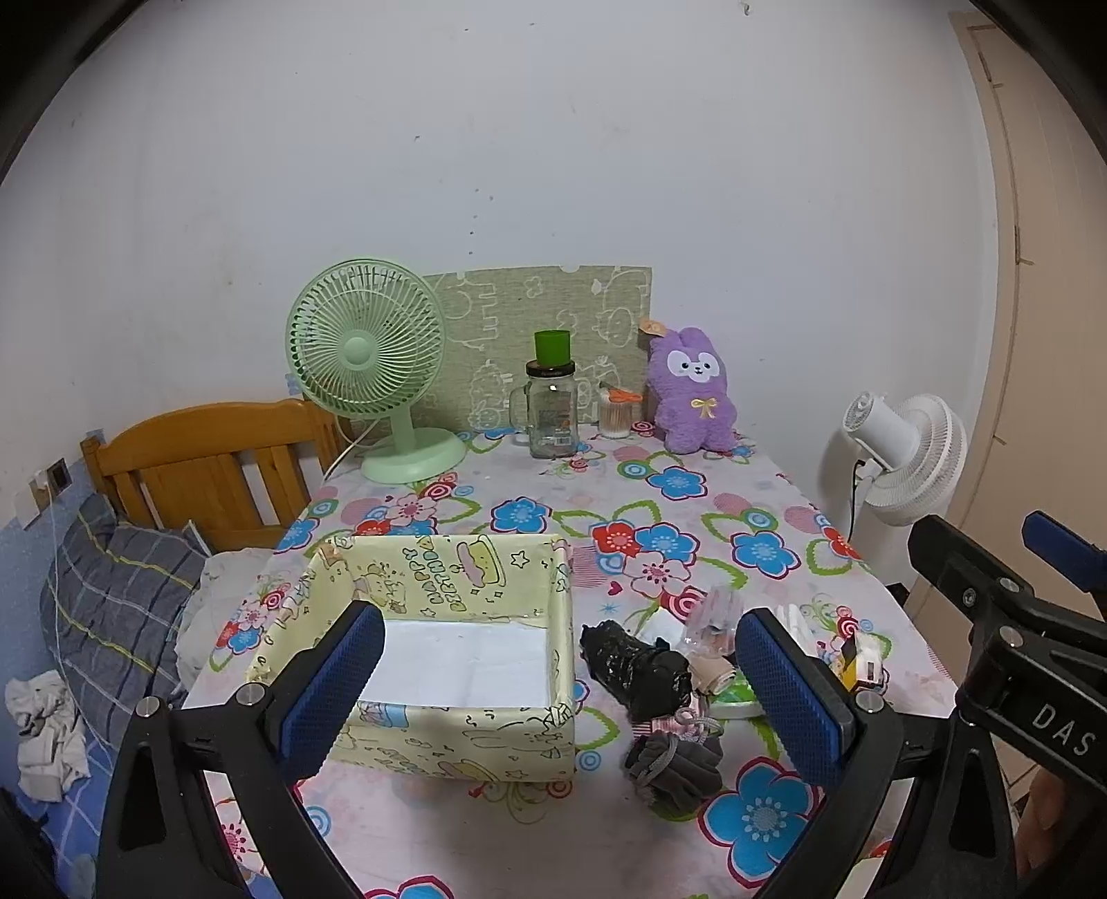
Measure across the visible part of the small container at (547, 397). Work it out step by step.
True size ≈ 19.0 cm
Opposite edges: (541, 331), (545, 458)
Size in pixels = √((545 - 541)² + (458 - 331)²) = 127 px
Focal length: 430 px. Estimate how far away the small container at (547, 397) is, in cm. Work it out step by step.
Depth = focal length × true size / size in pixels = 430 × 19.0 / 127 = 64.3 cm
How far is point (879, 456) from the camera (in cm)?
66.5
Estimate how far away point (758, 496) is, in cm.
53.4
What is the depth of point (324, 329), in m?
0.442
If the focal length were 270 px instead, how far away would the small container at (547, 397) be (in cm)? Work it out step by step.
Depth = focal length × true size / size in pixels = 270 × 19.0 / 127 = 40.4 cm
